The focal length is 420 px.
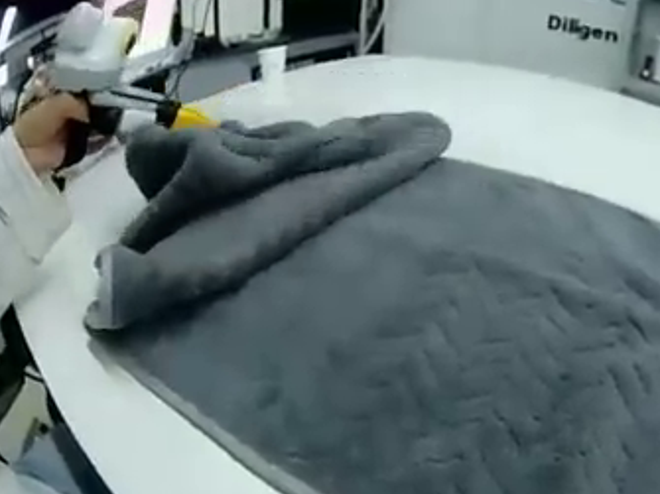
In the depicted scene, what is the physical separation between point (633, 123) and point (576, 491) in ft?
2.341

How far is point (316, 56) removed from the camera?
2.764 m

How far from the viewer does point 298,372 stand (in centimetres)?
19.5

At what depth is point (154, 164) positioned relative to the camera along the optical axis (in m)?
0.352

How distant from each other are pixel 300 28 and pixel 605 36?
2.408 metres

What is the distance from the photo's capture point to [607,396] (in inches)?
5.77

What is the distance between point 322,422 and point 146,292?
14.6cm

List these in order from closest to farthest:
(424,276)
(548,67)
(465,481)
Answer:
(465,481) → (424,276) → (548,67)

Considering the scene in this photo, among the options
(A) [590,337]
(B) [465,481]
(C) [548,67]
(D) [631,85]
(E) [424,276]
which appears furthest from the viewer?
(C) [548,67]

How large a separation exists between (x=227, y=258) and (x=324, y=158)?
0.459ft

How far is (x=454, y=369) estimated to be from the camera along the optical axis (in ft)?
0.590

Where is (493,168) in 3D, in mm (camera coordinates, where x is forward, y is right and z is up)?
(377, 152, 81)

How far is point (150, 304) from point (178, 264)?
0.099ft

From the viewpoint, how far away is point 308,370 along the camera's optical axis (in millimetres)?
195

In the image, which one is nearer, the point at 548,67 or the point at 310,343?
the point at 310,343

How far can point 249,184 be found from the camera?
332mm

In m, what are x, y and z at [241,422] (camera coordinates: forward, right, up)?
(0.177, -0.045, -0.076)

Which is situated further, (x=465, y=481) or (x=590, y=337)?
(x=590, y=337)

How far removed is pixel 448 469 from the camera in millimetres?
137

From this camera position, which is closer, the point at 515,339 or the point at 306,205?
the point at 515,339

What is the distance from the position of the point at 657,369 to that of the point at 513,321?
8.2 centimetres

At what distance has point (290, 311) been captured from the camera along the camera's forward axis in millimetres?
235

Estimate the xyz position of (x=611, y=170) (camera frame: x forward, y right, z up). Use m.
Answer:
(0.383, 0.299, 0.102)
